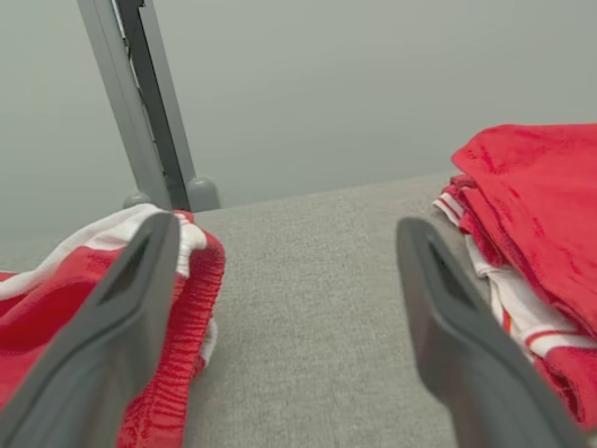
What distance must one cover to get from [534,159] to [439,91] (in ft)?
1.50

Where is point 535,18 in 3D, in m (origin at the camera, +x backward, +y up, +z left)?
(-0.703, 0.260, -0.298)

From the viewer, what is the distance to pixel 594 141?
31.0cm

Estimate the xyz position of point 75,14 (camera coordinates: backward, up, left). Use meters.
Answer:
(-0.650, 0.247, 0.264)

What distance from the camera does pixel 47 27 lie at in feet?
2.15

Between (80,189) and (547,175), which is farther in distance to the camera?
(80,189)

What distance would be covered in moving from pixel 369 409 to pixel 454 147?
0.63 metres

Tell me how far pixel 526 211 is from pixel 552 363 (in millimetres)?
92

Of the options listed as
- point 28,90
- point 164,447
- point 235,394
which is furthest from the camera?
point 28,90

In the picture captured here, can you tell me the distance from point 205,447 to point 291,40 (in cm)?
58.3

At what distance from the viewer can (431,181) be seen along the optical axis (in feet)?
1.33

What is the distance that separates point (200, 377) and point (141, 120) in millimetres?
555

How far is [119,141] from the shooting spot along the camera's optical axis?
726 millimetres

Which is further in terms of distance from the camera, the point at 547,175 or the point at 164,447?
the point at 547,175

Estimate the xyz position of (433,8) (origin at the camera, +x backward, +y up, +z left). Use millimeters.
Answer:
(-688, 266, -166)

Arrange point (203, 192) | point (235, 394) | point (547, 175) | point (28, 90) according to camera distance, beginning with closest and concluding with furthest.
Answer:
1. point (235, 394)
2. point (547, 175)
3. point (28, 90)
4. point (203, 192)

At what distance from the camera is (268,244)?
0.34 m

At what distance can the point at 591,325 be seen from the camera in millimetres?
199

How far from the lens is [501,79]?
737 millimetres

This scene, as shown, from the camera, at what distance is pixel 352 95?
2.403 feet

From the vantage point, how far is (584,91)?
75.3 cm

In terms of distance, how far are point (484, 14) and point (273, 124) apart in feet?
0.98

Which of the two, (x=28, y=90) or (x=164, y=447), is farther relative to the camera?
(x=28, y=90)
